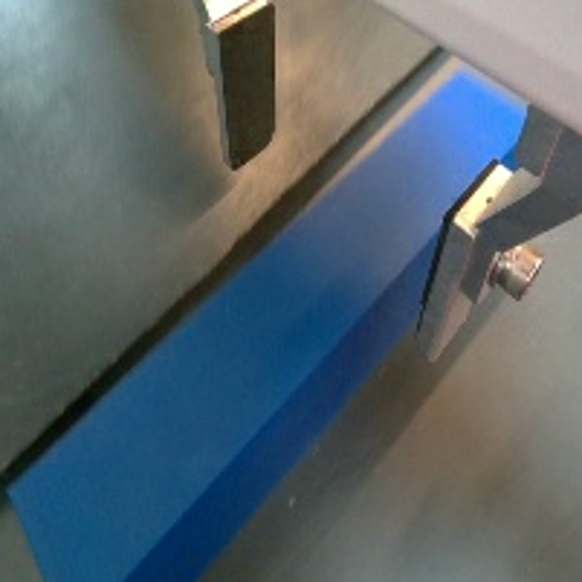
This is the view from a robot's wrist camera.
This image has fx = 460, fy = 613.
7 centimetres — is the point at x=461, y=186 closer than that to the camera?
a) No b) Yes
a
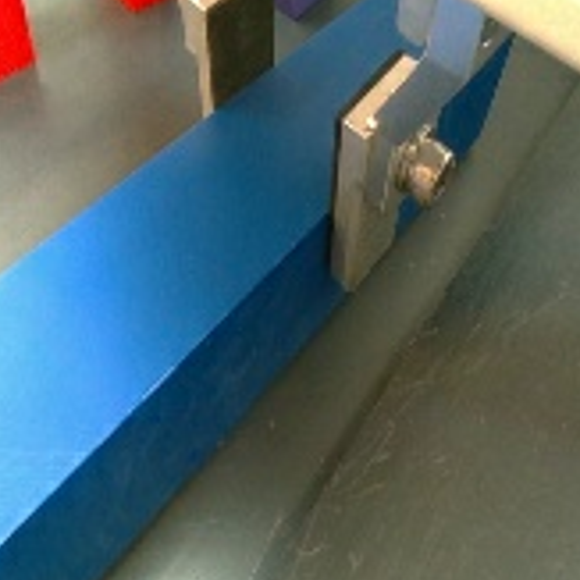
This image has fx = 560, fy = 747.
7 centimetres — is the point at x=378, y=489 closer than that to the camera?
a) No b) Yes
a
